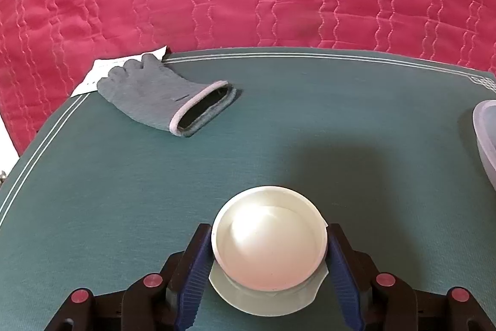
How far should the jaws open to grab the white round cup near x=268, y=238? -> Around 1.9 inches, I'd say.
Who's farther from the camera here, the white round cup near x=268, y=238 or the grey glove near x=145, y=90? -> That's the grey glove.
